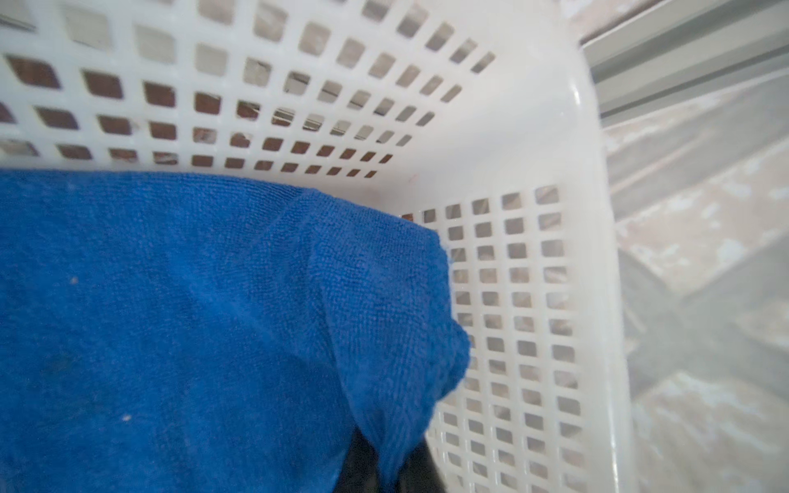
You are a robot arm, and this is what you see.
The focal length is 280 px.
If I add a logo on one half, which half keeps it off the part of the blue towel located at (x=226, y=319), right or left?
right
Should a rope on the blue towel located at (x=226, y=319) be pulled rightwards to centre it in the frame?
yes
